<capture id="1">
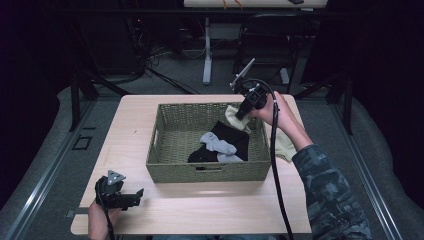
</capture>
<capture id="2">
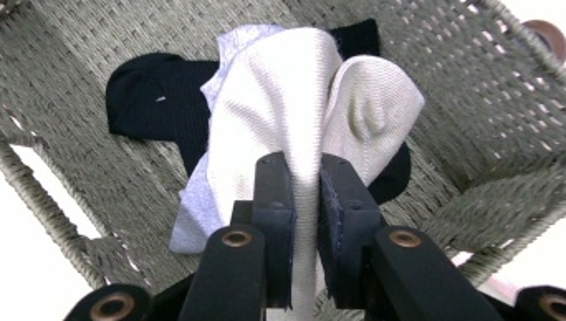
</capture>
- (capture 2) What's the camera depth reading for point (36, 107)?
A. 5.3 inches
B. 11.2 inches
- B
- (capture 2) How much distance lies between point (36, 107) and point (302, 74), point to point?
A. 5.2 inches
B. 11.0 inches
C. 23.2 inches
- B
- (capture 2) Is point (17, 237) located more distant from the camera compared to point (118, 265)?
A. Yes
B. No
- A
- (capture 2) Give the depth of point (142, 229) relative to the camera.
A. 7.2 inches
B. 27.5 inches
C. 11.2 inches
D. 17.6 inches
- C
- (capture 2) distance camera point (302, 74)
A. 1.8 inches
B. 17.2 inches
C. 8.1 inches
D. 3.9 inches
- D
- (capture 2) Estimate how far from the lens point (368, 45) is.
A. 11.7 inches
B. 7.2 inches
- A
